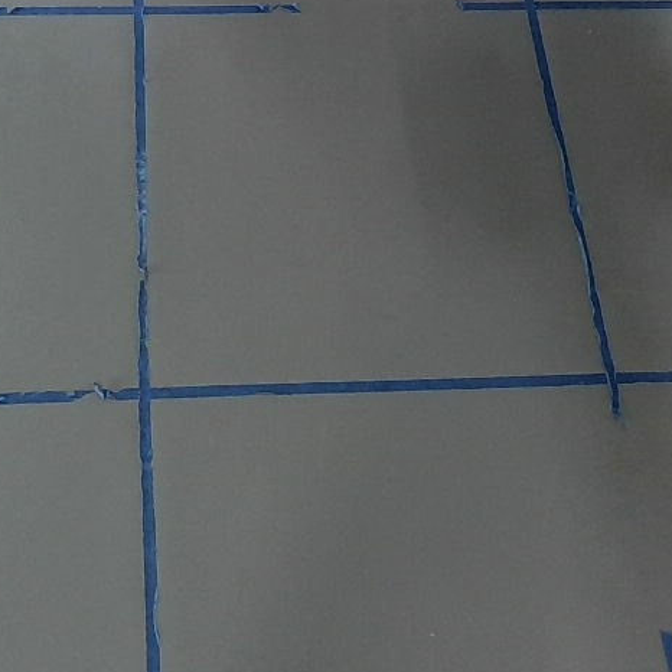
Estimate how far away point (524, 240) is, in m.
0.912
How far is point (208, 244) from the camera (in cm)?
88.9
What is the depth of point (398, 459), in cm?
81.9
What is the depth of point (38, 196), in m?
0.908
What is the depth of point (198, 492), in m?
0.805
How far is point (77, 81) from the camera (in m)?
0.962
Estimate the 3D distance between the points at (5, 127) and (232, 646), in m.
0.504
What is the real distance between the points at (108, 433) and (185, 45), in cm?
39.3
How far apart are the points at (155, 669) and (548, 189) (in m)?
0.550
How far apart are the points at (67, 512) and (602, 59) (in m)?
0.685
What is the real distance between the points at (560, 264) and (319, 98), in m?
0.273
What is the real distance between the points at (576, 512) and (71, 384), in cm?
42.9
